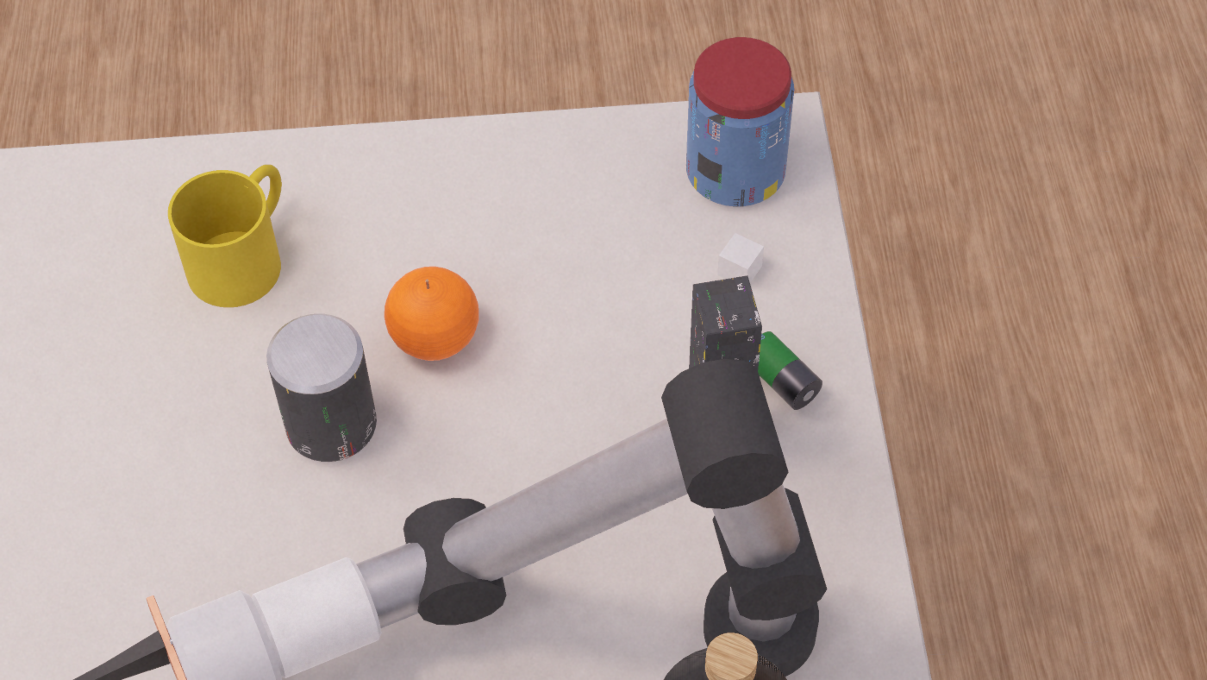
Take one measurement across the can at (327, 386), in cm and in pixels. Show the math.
True size ~ 7.2 cm
Edges: (277, 399), (368, 376)
Size in pixels = sqrt((368 - 277)**2 + (399 - 376)**2) = 94 px
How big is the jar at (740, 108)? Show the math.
True size ~ 14.8 cm
Edges: (735, 206), (744, 37)
Size in pixels = sqrt((744 - 735)**2 + (206 - 37)**2) = 169 px
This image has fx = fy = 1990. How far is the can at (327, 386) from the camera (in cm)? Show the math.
Distance from the camera = focal length * true size / size in pixels = 1990 * 7.2 / 94 = 152.4 cm
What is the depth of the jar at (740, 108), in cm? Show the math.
Distance from the camera = focal length * true size / size in pixels = 1990 * 14.8 / 169 = 174.3 cm
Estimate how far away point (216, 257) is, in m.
1.626
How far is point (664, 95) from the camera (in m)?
2.809
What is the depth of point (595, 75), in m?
2.831
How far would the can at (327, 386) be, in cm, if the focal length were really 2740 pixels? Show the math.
Distance from the camera = focal length * true size / size in pixels = 2740 * 7.2 / 94 = 209.9 cm
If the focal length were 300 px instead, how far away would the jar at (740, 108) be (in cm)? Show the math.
Distance from the camera = focal length * true size / size in pixels = 300 * 14.8 / 169 = 26.3 cm
